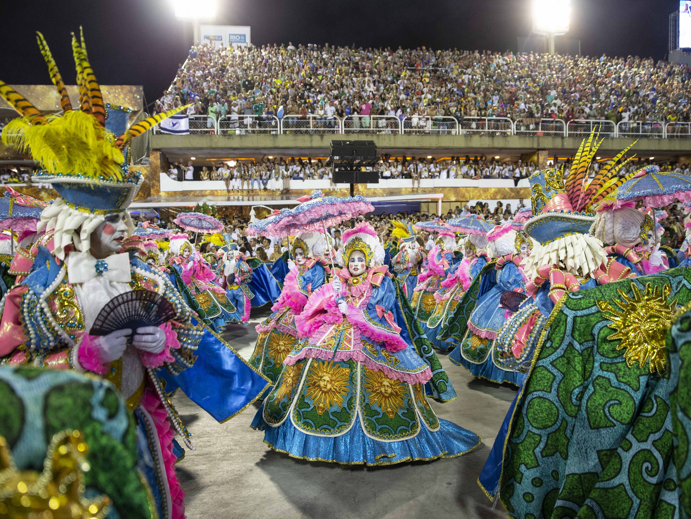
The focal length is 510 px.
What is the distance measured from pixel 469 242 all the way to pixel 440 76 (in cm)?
1799

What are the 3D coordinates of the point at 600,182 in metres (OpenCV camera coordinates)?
(1.58, -0.47, 3.13)

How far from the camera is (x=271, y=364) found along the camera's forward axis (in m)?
5.81

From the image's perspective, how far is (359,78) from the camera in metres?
22.8

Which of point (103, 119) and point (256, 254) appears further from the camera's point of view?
point (256, 254)

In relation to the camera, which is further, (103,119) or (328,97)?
(328,97)

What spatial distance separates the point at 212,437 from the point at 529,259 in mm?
3329

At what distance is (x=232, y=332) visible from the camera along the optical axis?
405 inches

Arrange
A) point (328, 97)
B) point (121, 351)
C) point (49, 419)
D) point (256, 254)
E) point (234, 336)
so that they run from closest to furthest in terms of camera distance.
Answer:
point (49, 419) → point (121, 351) → point (234, 336) → point (256, 254) → point (328, 97)

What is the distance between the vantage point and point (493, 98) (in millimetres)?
22597

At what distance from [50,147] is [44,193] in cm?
1970

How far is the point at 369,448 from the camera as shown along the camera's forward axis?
12.9 feet

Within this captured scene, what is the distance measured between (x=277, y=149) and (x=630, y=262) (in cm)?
1774

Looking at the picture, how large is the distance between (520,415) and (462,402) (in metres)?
3.28

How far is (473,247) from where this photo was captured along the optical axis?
325 inches

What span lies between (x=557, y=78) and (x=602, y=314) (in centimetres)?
2585

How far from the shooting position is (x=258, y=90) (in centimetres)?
2103

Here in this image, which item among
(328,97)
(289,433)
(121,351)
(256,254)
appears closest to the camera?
(121,351)

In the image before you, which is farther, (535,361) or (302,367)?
(302,367)

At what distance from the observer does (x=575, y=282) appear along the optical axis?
291cm

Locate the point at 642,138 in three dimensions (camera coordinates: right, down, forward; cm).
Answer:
(1254, -508, 2120)

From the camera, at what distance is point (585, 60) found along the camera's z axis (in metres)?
26.2

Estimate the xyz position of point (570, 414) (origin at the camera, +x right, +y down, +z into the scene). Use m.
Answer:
(1.05, 0.72, 2.35)
